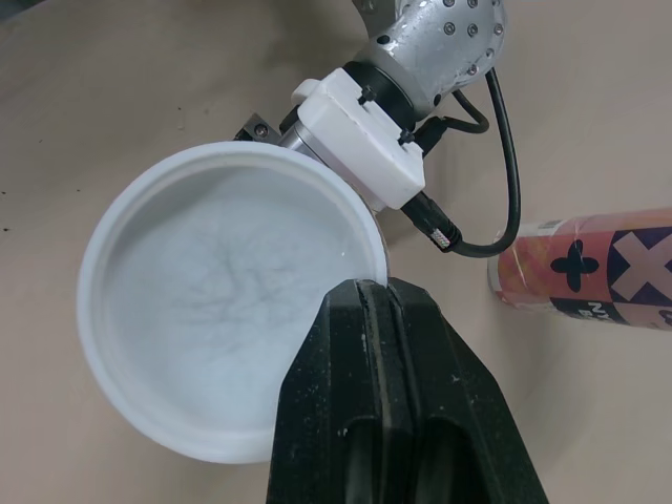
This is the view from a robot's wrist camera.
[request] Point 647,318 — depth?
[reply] approximately 20.8 centimeters
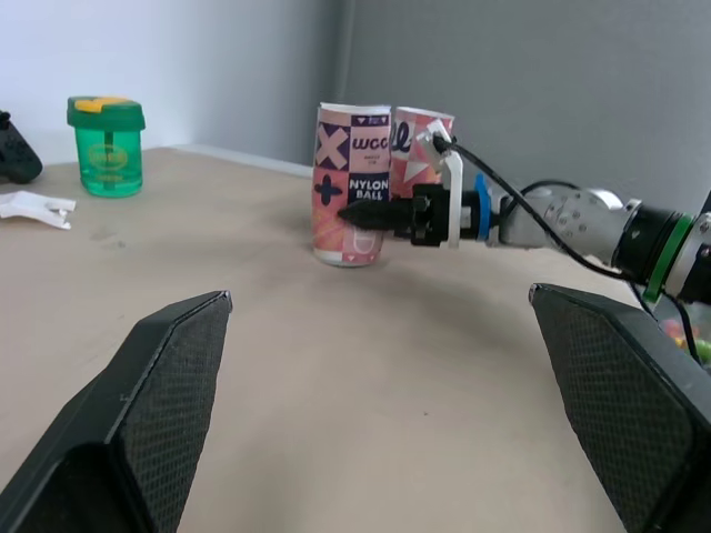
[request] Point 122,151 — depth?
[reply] approximately 49.1 centimeters
